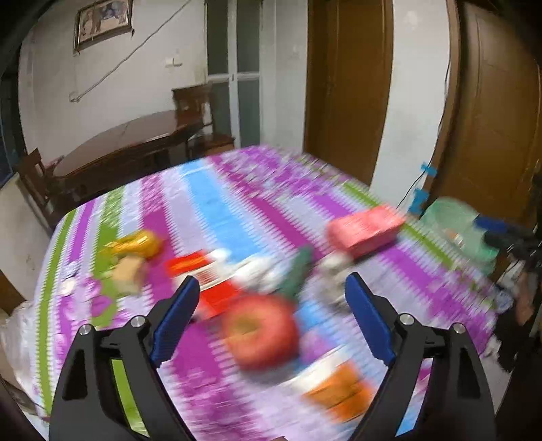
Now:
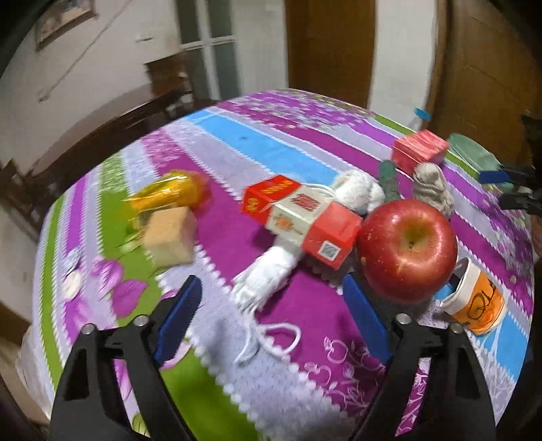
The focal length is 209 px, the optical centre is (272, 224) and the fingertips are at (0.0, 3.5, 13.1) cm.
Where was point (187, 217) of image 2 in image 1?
[141, 266]
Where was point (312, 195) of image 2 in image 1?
[214, 272]
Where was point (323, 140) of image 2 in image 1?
[272, 212]
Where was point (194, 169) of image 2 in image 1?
[163, 225]
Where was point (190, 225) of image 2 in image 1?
[143, 272]
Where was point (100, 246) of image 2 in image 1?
[91, 266]
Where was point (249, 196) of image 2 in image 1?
[168, 266]
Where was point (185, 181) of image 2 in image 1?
[145, 241]
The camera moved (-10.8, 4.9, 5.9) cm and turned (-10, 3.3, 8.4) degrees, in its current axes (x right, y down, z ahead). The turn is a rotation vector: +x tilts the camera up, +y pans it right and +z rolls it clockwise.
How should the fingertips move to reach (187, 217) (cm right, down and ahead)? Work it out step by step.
In image 1: (141, 266)
Lens distortion: too large to triangulate
Depth by eye ≈ 17.6 cm
Right of the camera ≈ -7.6 cm
Down from the camera ≈ -0.6 cm
From the fingertips = (right, down, depth) − fingertips = (-7.6, -0.6, 17.6) − (0.0, 3.5, 13.1) = (-7.6, -4.1, 4.5) cm
Between the fingers? no
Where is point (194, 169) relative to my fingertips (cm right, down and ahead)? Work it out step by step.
In image 1: (163, 225)
Lens distortion: too large to triangulate
Depth by eye ≈ 26.6 cm
Right of the camera ≈ -10.7 cm
Down from the camera ≈ -7.7 cm
From the fingertips = (right, down, depth) − fingertips = (-10.7, -7.7, 26.6) − (0.0, 3.5, 13.1) = (-10.7, -11.2, 13.5) cm
Between the fingers? no
